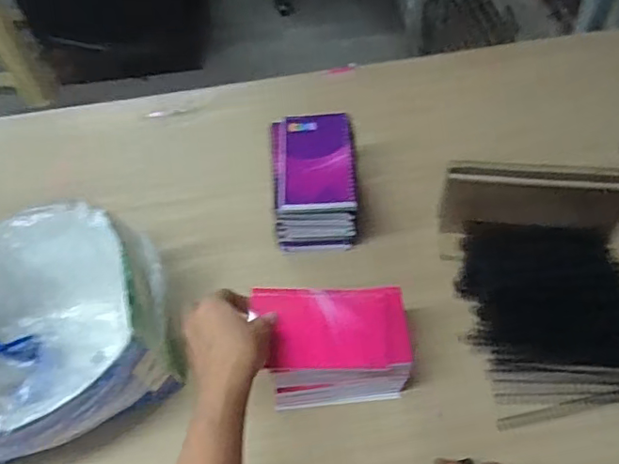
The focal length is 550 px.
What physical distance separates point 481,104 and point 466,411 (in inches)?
28.08

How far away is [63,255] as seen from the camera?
0.622 m

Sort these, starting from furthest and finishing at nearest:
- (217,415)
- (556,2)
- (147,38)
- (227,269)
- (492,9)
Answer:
(147,38) > (492,9) > (556,2) > (227,269) > (217,415)

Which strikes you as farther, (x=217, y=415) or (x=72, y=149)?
(x=72, y=149)

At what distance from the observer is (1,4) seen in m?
2.304

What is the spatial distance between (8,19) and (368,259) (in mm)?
2350

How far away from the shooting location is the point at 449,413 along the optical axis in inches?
22.84

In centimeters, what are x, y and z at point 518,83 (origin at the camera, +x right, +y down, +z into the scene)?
(40.1, -28.6, 105.9)

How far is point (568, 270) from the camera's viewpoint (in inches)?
24.04

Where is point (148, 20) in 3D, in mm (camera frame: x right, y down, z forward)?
(-754, -992, 2583)

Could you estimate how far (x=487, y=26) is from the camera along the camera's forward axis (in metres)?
1.695

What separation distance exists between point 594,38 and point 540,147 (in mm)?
212

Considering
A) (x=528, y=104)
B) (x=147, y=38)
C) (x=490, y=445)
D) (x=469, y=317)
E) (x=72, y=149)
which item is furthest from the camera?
(x=147, y=38)

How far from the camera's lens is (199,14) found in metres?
2.618

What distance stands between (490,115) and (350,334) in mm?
739

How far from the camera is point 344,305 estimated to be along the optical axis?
21.42 inches

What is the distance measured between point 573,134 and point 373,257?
567 mm

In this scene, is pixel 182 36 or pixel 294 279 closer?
pixel 294 279

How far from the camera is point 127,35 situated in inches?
101.64

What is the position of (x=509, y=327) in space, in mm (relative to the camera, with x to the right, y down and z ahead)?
(224, 107, 618)

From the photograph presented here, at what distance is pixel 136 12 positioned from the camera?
2534 millimetres

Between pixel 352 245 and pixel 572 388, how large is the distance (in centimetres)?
29.4

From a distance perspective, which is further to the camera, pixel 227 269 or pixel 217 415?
pixel 227 269
